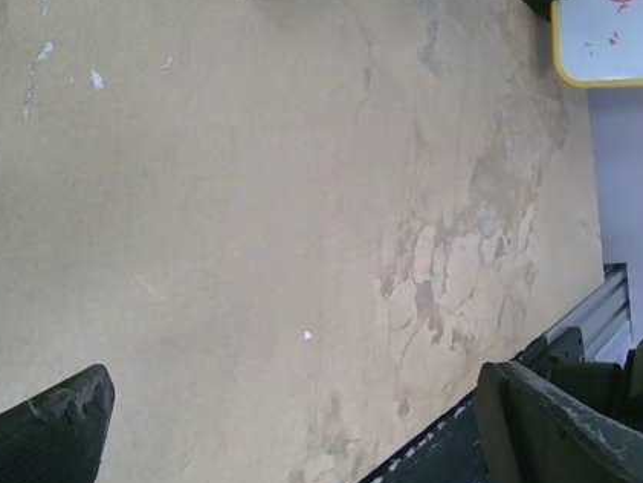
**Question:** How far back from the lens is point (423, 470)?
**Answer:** 42.8 cm

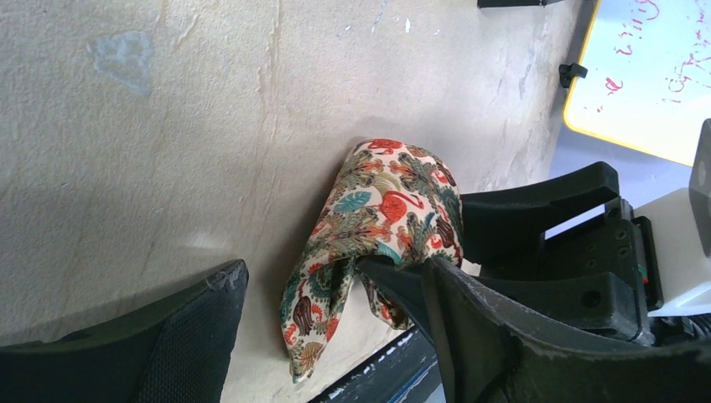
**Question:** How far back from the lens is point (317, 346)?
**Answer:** 17.8 cm

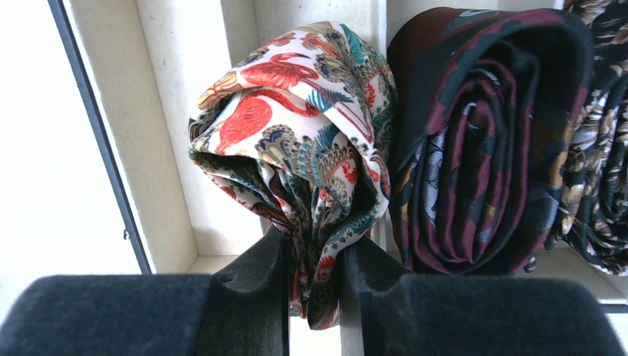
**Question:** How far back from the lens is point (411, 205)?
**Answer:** 12.6 cm

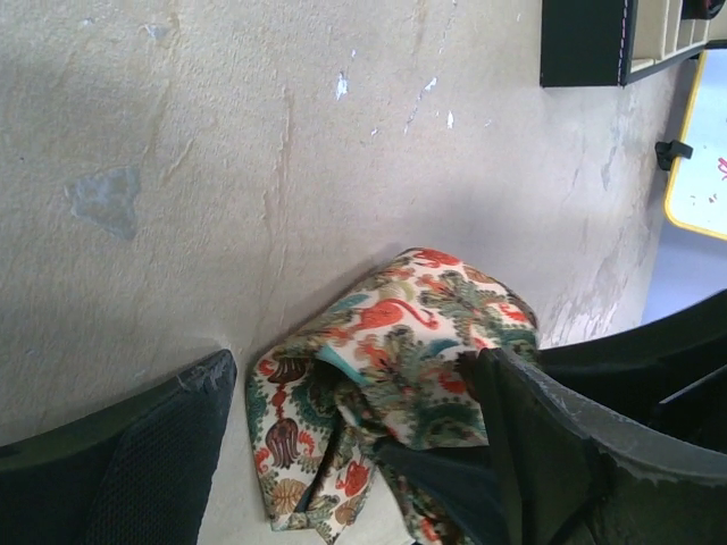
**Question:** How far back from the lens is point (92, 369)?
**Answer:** 12.3 cm

